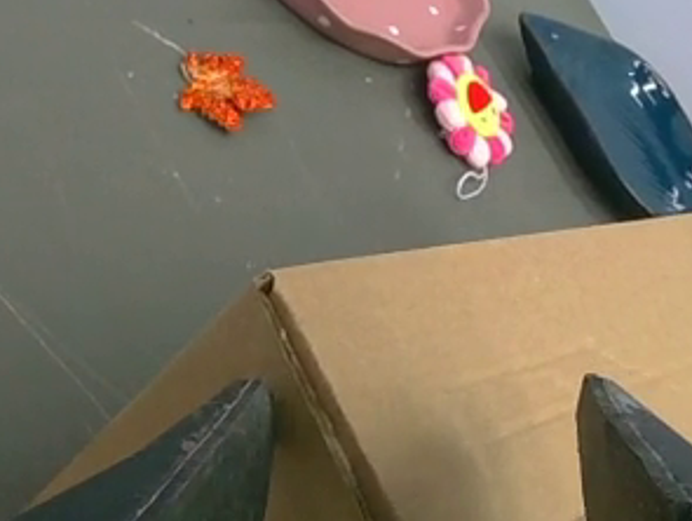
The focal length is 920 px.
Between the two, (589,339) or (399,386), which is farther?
(589,339)

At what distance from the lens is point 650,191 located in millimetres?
622

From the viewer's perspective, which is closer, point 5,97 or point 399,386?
point 399,386

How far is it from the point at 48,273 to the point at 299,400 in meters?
0.215

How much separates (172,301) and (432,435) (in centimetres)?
22.6

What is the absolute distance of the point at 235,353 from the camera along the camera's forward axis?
0.518 feet

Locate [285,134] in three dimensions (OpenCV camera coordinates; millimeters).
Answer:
(-29, -60, 445)

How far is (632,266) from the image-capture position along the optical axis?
0.735 ft

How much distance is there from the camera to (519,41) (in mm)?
636

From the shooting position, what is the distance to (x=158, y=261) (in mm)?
367

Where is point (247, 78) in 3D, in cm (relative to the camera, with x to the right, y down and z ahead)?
(-4.5, -8.4, 43.4)

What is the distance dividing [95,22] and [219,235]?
0.109 metres

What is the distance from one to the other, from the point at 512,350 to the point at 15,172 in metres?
0.236

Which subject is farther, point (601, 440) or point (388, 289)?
point (388, 289)

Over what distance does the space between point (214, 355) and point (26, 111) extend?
23.7 cm

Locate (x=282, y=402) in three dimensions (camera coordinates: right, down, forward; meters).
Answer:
(-0.010, 0.023, 0.149)

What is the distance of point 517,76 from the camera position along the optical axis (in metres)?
0.606

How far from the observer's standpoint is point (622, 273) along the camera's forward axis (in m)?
0.219

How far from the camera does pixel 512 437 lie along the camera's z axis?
164mm

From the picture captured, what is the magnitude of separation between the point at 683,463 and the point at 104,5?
1.220 feet

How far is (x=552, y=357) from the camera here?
184 mm

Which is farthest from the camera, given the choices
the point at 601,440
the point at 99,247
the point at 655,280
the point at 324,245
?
the point at 324,245

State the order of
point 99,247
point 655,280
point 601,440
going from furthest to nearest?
point 99,247, point 655,280, point 601,440
